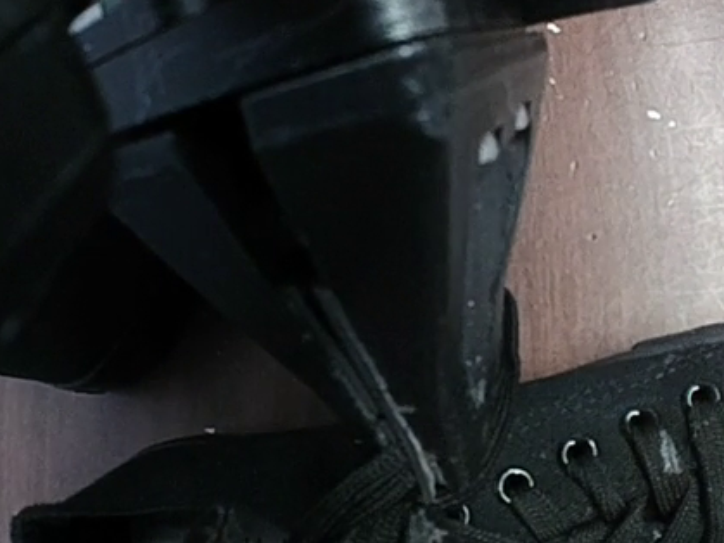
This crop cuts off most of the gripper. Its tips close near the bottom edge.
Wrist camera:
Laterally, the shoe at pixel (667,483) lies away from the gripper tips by 7.7 centimeters right.
